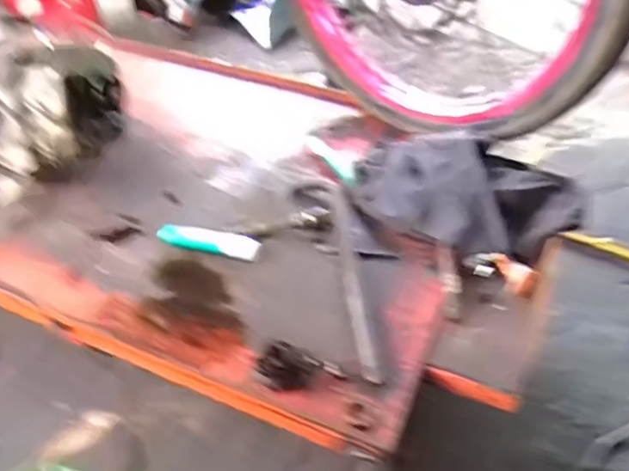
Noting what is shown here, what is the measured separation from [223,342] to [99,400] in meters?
0.237

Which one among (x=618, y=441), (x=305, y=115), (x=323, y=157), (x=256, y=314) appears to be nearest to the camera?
(x=256, y=314)

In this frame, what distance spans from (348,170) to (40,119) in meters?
0.382

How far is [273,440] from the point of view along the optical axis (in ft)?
2.283

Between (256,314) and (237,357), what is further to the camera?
(256,314)

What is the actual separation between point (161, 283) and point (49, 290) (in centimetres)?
11.3

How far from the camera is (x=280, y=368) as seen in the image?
0.526m

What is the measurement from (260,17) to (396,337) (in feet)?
4.112

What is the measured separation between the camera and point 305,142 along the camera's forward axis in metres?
0.841

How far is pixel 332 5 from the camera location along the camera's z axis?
887 millimetres

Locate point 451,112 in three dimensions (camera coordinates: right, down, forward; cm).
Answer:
(18.9, -17.2, 86.0)

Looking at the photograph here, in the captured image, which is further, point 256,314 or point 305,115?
point 305,115

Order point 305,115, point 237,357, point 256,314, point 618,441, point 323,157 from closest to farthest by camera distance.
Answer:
1. point 237,357
2. point 256,314
3. point 618,441
4. point 323,157
5. point 305,115

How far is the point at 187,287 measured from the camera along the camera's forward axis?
25.18 inches

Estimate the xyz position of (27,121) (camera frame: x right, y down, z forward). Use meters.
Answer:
(-0.333, -0.132, 0.691)

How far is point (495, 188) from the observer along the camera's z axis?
0.720m

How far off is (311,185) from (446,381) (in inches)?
12.18

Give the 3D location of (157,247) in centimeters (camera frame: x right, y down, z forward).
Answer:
(-17.5, 1.4, 67.2)

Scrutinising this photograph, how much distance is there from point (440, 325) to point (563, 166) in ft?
2.721

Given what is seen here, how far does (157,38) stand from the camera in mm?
1673

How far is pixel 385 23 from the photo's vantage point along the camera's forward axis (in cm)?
80.1

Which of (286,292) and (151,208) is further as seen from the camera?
(151,208)

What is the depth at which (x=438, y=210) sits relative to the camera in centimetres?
70.1
